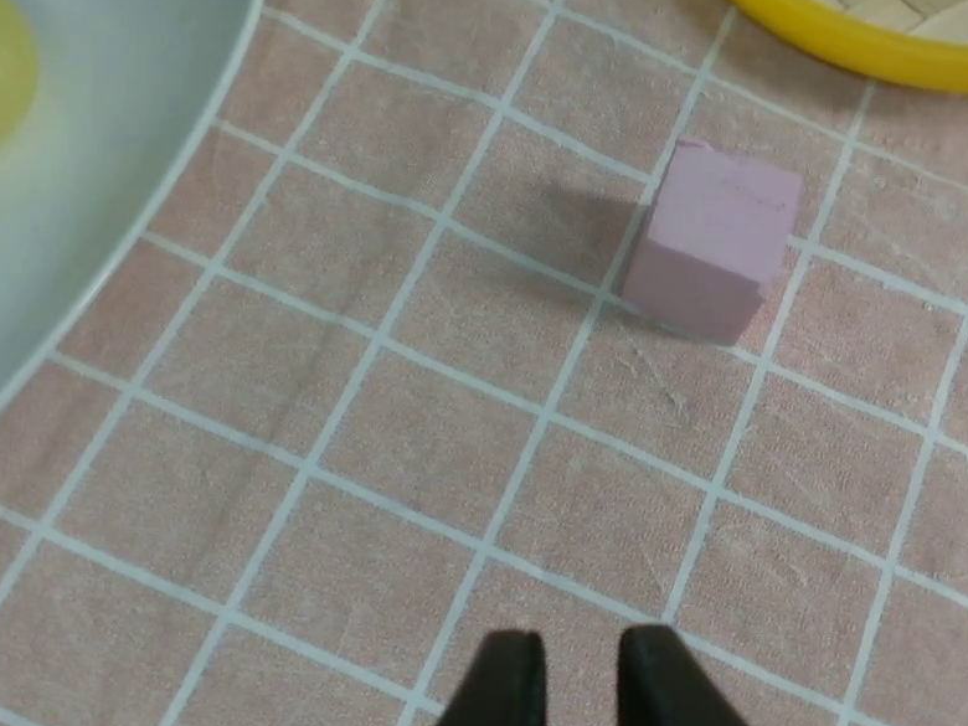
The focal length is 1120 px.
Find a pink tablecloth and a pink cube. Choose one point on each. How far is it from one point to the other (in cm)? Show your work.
Pink tablecloth: pixel (829, 515), depth ≈ 29.2 cm
Pink cube: pixel (716, 253), depth ≈ 27.8 cm
Offset in the image plane ≈ 7.3 cm
Depth offset = 29.2 - 27.8 = 1.4 cm
Distance = √(offset in the image plane² + depth offset²) = √(7.3² + 1.4²) = 7.4 cm
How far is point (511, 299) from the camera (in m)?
0.306
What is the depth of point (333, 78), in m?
0.326
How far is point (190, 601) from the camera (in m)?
0.266
